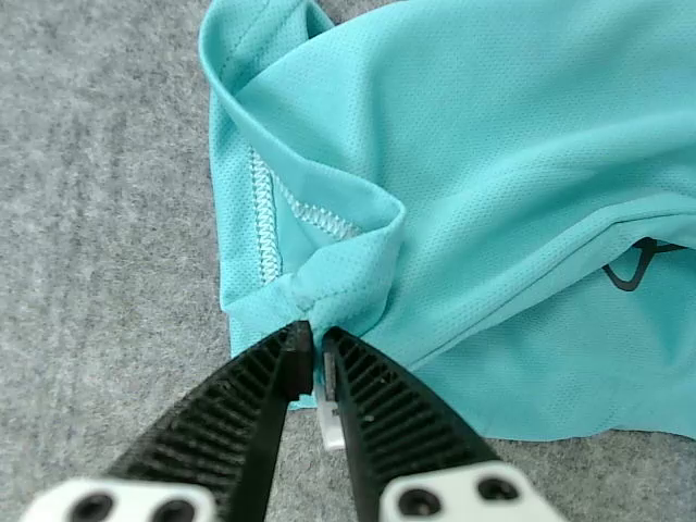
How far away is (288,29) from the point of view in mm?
152

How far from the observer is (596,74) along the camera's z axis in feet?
0.474

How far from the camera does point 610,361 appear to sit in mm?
164

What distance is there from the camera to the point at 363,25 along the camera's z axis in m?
0.142

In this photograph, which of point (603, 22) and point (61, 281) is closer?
point (603, 22)

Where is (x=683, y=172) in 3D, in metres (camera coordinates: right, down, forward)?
(0.103, -0.025, 0.147)

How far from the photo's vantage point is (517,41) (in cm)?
14.2

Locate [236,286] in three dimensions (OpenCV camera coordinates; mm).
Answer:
(-31, 9, 154)

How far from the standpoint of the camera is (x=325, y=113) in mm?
148

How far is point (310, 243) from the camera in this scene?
0.508 ft

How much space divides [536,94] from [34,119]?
0.534 ft

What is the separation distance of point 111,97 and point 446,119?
0.366ft

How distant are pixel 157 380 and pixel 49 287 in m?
0.050

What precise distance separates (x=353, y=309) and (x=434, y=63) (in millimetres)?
75

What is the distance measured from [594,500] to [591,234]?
11.0 centimetres

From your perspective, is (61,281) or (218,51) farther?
(61,281)

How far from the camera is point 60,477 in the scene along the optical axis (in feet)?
0.595

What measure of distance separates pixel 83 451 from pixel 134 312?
5.5cm

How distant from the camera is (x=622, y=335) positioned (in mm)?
164

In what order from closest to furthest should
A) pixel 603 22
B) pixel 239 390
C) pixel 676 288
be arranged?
1. pixel 239 390
2. pixel 603 22
3. pixel 676 288

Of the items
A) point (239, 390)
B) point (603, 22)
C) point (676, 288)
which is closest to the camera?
point (239, 390)

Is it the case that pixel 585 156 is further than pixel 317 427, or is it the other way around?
pixel 317 427

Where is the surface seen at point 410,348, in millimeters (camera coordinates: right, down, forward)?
(22, 27, 147)
